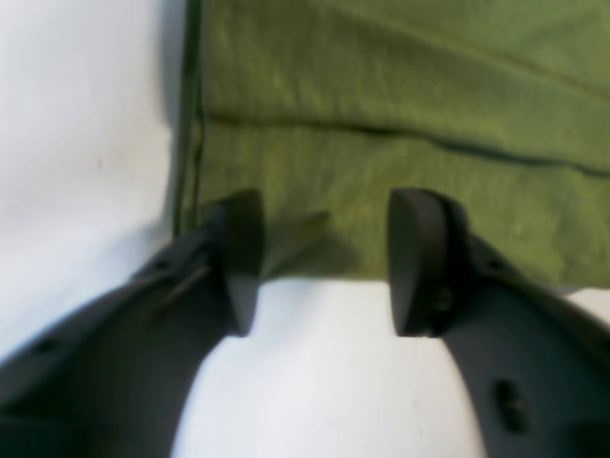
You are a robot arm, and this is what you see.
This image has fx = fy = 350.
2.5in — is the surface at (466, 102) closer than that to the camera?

Nope

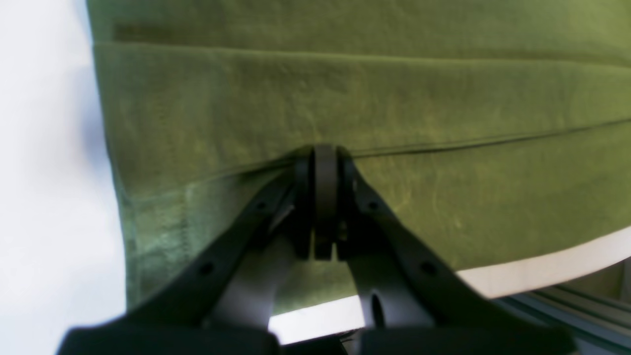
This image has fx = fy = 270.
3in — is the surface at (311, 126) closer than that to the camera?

Nope

